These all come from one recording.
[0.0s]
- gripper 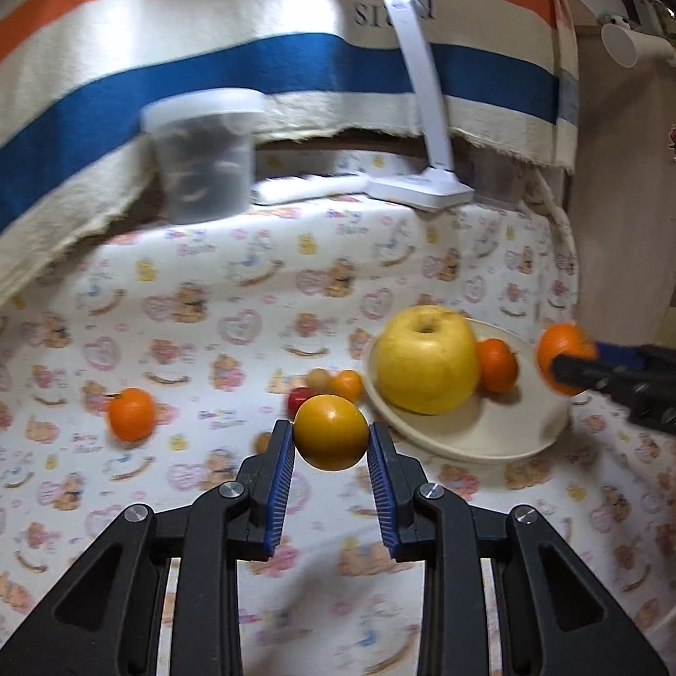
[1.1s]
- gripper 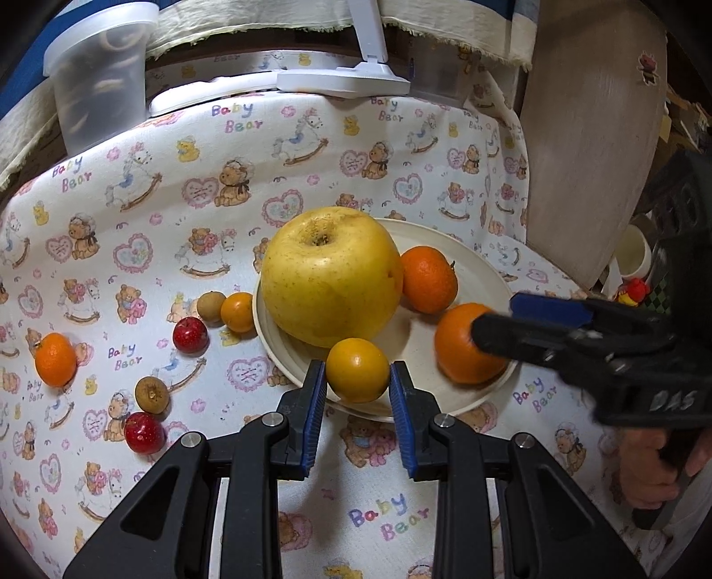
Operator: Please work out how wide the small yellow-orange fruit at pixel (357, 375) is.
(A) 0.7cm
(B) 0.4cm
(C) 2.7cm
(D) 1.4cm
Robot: C
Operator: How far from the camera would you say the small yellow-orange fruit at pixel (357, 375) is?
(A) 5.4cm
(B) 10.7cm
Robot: B
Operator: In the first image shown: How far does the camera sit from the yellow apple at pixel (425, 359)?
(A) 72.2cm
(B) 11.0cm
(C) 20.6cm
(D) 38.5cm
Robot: C
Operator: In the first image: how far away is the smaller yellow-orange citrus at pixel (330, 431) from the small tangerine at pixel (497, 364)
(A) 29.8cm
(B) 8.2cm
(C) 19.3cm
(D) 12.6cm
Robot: C
